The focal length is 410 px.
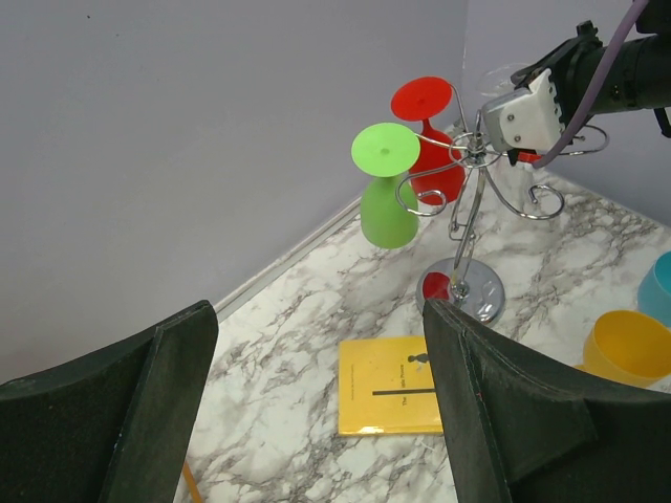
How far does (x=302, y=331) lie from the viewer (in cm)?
72.0

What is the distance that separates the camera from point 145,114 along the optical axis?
0.516 m

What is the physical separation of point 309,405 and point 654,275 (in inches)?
19.67

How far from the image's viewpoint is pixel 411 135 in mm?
452

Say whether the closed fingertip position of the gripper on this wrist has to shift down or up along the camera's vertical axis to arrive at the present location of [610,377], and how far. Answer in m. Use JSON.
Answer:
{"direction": "down", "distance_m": 0.119}

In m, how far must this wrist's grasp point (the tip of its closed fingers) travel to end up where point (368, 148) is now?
0.340

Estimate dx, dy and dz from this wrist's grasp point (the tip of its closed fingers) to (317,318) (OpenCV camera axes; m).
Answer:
(-0.032, 0.090, 0.582)

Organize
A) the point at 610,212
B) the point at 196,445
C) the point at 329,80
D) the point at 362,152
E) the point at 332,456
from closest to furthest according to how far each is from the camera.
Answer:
the point at 362,152, the point at 332,456, the point at 196,445, the point at 329,80, the point at 610,212

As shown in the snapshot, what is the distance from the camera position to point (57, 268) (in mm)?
548

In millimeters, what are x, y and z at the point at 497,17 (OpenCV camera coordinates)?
(297, -450, 763)

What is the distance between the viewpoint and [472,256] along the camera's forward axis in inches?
29.57

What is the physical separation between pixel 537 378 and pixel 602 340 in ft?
1.715

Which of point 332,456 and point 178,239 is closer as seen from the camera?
point 332,456

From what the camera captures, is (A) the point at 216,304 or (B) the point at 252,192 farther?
(A) the point at 216,304

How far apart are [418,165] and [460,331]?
49.0 cm

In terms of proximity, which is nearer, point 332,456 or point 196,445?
point 332,456

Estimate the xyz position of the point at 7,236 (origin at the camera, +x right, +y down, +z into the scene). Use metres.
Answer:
(-0.398, -0.025, 0.488)

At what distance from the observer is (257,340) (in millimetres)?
725

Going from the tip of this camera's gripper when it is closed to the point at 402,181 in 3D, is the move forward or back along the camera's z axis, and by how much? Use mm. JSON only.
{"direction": "forward", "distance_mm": 332}

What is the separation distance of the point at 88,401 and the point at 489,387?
79 millimetres

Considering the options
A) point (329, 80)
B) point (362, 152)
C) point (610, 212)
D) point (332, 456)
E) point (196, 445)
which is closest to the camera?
point (362, 152)

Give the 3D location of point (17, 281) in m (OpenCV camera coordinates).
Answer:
(-0.415, 0.031, 0.524)

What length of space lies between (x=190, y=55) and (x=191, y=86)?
0.125 feet

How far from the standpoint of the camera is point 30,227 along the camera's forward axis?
49.9 centimetres

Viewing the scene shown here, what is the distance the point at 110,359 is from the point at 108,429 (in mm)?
15

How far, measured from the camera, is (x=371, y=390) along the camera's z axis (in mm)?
624

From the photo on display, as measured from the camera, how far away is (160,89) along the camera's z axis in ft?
1.681
